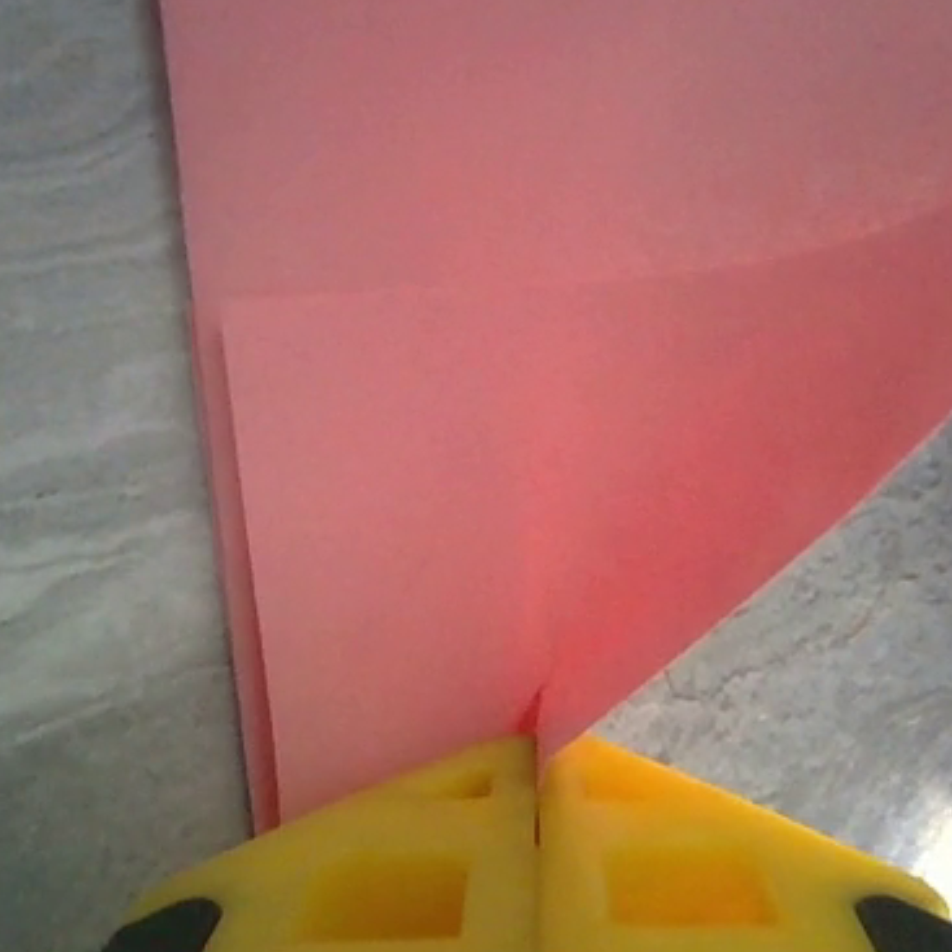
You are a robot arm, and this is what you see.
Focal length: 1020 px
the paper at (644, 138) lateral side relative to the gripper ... right
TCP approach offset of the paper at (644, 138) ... 4 centimetres
